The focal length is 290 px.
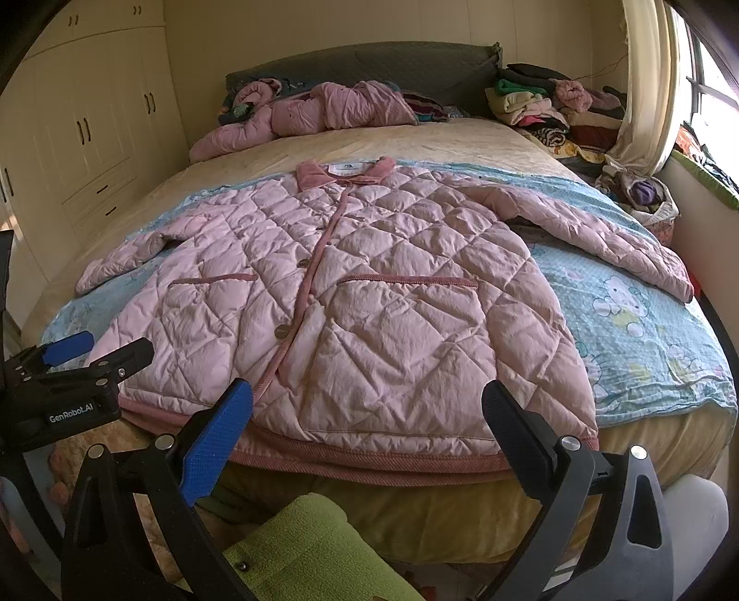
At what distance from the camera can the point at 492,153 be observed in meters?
0.808

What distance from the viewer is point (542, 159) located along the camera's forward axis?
30.34 inches

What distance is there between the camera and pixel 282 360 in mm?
232

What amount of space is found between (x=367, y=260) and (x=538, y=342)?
19.9cm

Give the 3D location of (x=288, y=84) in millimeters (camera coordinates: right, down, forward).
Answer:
(-539, -1496, 1455)

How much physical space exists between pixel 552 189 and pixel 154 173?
2.853 metres

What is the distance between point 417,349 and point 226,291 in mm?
219

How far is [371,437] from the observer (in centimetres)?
18.0

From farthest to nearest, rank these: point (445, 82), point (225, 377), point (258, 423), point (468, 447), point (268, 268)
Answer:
point (445, 82) → point (268, 268) → point (225, 377) → point (258, 423) → point (468, 447)

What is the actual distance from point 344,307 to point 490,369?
0.140 metres

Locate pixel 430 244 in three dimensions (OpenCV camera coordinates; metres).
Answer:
(0.076, -0.072, 0.333)

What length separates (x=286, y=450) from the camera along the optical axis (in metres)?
0.188

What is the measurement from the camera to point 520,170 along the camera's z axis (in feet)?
2.200

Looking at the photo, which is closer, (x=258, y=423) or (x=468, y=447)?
(x=468, y=447)

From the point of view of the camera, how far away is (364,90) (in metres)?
1.186

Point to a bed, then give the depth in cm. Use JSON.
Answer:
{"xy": [416, 139], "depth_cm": 98.5}

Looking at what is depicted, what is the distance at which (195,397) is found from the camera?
0.216 metres

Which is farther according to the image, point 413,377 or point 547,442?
point 413,377
